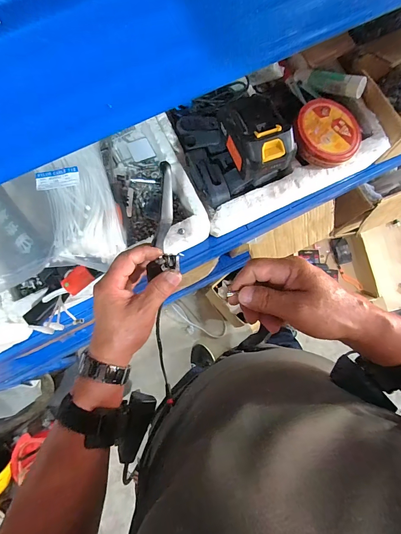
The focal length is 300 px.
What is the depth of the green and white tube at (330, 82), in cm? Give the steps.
Opposite edges: (293, 80), (366, 83)
Actual size ~ 11.7 cm
Apparent size = sqrt((366 - 293)**2 + (83 - 80)**2) = 73 px
Depth = focal length * actual size / apparent size = 300 * 11.7 / 73 = 48.1 cm
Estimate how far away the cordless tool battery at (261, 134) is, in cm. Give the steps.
Opposite edges: (239, 97), (280, 172)
Actual size ~ 12.0 cm
Apparent size = sqrt((280 - 239)**2 + (172 - 97)**2) = 85 px
Depth = focal length * actual size / apparent size = 300 * 12.0 / 85 = 42.4 cm
